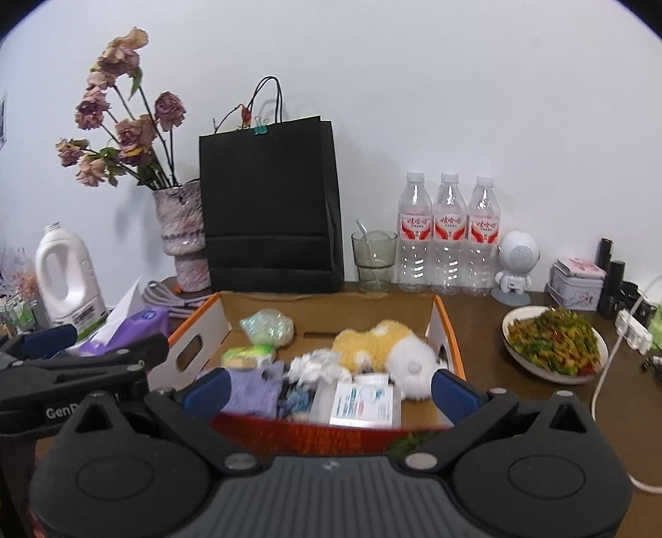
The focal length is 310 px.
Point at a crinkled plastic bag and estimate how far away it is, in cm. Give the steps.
Pixel: (267, 327)
Edges: (239, 324), (293, 330)
Span in the image = √((293 − 239)² + (330 − 324)²) = 54 px
Physical span ≈ 7.7 cm
Distance from the camera = focal length × physical span ÷ span in the image = 310 × 7.7 ÷ 54 = 44.2 cm
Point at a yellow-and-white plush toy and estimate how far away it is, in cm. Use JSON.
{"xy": [392, 348], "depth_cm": 33.7}
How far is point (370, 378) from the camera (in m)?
0.32
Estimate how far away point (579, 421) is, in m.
0.06
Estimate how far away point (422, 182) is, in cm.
50.9
